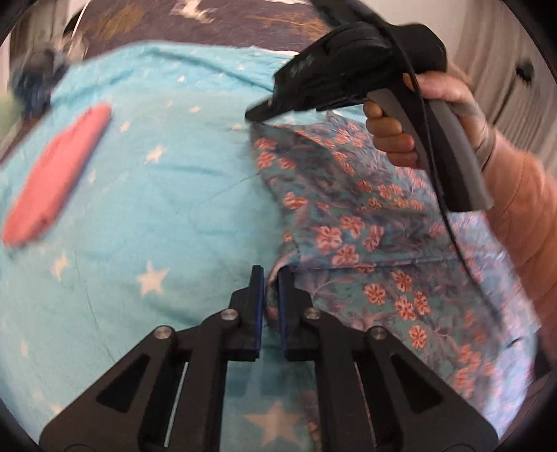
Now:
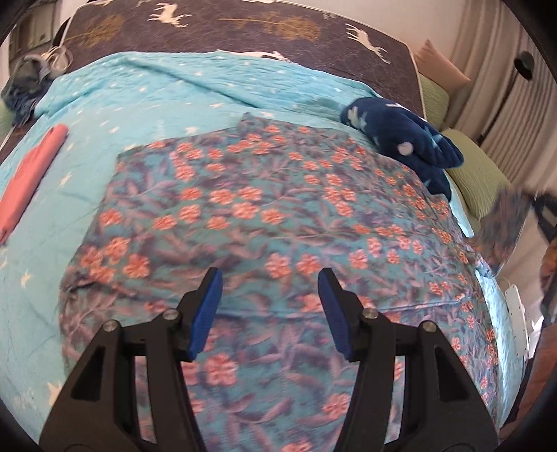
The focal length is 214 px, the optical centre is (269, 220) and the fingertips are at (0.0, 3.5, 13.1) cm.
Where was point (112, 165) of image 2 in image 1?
[227, 141]
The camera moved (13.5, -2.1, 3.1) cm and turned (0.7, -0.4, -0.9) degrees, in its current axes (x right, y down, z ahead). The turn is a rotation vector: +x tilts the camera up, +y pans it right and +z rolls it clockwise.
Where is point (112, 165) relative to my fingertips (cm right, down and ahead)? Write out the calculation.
In image 1: (227, 141)
Lens distortion: too large to triangulate
Depth ≈ 19.5 cm
Right of the camera ≈ -18.5 cm
Down from the camera ≈ -6.5 cm
Offset = (right, down, depth) − fingertips = (-18.5, -6.5, 19.5) − (0.0, 3.5, 13.1) = (-18.5, -10.0, 6.4) cm
Is that point where the fingertips would close? no
